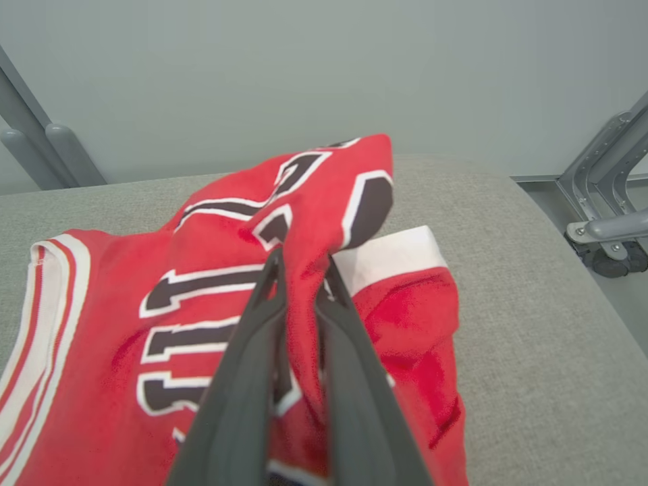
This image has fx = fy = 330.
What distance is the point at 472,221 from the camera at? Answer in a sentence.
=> It's 27.5 centimetres away.
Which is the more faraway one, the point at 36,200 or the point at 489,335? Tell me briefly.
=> Farther: the point at 36,200
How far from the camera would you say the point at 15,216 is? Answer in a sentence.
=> I'd say 24.2 centimetres.
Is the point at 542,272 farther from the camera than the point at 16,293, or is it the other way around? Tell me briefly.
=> The point at 542,272, by depth.
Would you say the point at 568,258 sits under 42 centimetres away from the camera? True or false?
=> true
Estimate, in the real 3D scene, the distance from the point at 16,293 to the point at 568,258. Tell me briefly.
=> Looks like 39.5 centimetres.
